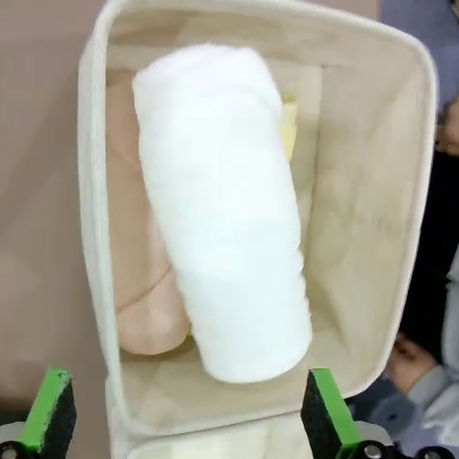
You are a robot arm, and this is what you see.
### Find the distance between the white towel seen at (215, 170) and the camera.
208 mm

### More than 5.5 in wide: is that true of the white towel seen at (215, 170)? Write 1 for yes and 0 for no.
0

